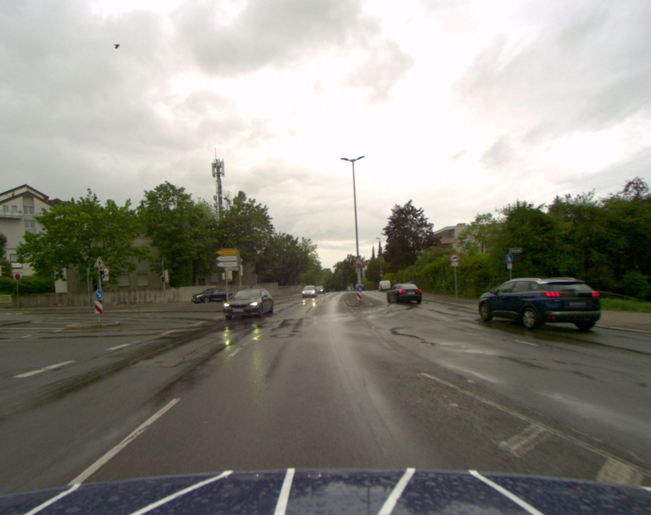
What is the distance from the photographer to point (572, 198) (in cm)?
2691

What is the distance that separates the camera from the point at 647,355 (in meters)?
8.03

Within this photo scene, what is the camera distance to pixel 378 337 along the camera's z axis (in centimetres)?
1094

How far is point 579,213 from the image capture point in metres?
26.1

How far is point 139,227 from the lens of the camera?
35.9m

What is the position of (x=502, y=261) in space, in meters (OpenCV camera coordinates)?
(11.30, 0.38, 24.47)

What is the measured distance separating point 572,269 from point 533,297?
55.2 feet

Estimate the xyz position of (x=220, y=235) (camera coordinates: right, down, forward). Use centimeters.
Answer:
(-1299, -258, 4246)

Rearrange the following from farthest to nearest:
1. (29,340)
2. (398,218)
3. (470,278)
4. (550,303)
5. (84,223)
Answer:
(398,218) > (84,223) > (470,278) > (29,340) > (550,303)

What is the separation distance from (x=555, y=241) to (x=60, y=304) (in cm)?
3961

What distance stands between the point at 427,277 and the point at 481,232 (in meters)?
20.6

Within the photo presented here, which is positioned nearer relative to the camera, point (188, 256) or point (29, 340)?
point (29, 340)

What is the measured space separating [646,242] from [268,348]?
27.4 m

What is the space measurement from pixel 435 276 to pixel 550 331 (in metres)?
26.9

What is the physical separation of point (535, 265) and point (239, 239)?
30.6 meters

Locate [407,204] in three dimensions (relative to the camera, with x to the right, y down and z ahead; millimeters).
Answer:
(13727, -8832, 64501)

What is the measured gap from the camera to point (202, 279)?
48.4 meters

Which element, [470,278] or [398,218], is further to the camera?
[398,218]

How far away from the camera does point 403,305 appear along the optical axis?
79.8 feet

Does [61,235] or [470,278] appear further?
[61,235]

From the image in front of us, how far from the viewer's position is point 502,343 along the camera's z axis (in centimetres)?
971

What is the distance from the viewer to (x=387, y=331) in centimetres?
1229

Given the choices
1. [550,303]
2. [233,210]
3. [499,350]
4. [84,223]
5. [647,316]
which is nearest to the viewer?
[499,350]
